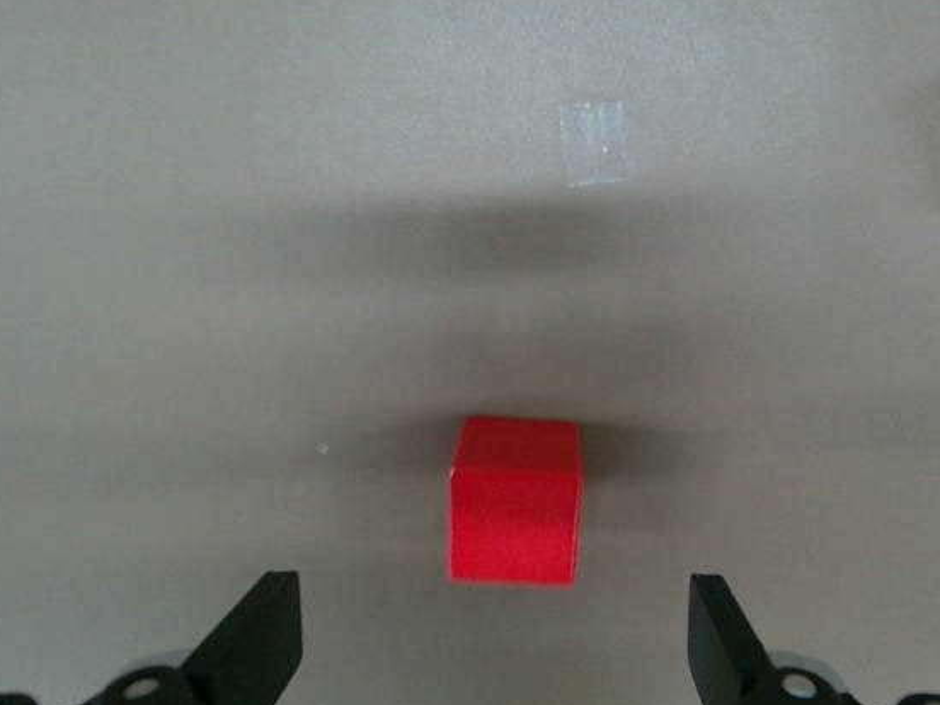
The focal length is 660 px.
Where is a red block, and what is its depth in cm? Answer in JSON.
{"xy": [516, 477], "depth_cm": 23.8}
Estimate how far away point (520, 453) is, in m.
0.251
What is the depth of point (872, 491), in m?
0.290
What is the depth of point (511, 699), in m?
0.325
